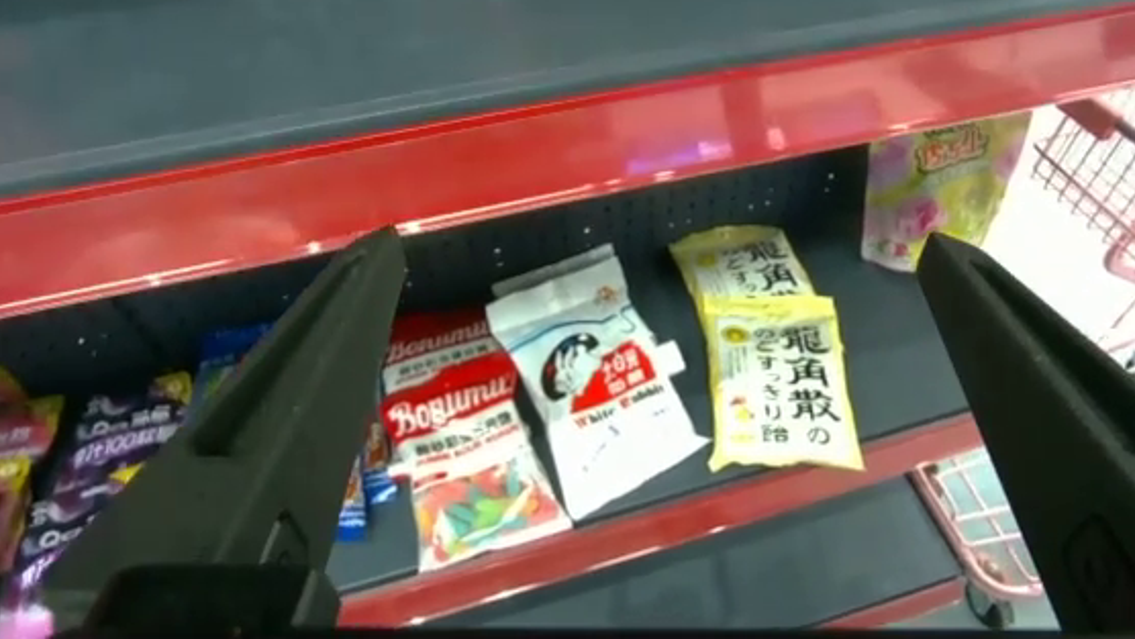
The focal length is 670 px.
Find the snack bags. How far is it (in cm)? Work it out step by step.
Position in the image: (780, 384)
Endpoints: (714, 384), (844, 382)
Apparent span = √((844 − 714)² + (384 − 382)²) = 130 px
Actual span ≈ 12.2 cm
Depth = focal length × actual span / apparent span = 670 × 12.2 / 130 = 62.9 cm
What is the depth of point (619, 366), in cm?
62.4
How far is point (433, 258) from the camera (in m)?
0.697
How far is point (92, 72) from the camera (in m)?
0.290
